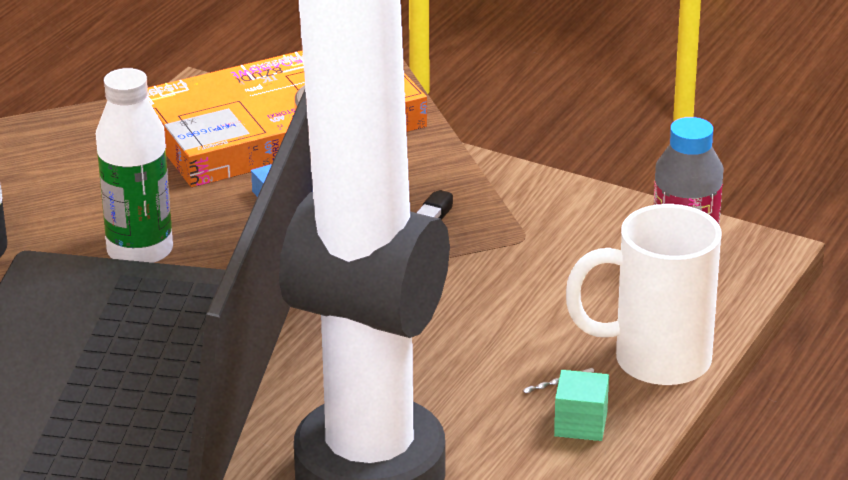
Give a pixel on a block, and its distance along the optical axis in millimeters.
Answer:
(581, 405), 1596 millimeters

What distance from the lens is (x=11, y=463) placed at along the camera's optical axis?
1575 millimetres

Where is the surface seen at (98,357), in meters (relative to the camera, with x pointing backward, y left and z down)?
(-1.668, 0.223, 0.081)

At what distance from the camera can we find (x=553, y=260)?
178.7 centimetres

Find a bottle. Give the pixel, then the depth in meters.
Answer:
(133, 171), 1.740 meters

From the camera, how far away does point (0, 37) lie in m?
3.631

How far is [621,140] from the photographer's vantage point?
3.374 m

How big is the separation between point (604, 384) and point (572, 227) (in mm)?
239

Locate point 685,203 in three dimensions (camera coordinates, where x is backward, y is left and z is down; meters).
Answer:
(-1.740, -0.187, -0.026)

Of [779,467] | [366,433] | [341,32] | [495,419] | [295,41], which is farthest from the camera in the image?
[295,41]

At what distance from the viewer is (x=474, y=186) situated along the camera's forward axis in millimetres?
1871

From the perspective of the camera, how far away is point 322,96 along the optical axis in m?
1.387

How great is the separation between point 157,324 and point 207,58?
190.6cm

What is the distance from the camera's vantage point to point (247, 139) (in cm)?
187.5

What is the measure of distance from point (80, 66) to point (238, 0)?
11.68 inches

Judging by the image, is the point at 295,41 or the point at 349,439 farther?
the point at 295,41

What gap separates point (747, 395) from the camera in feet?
9.479

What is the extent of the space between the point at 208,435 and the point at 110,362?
0.739 ft
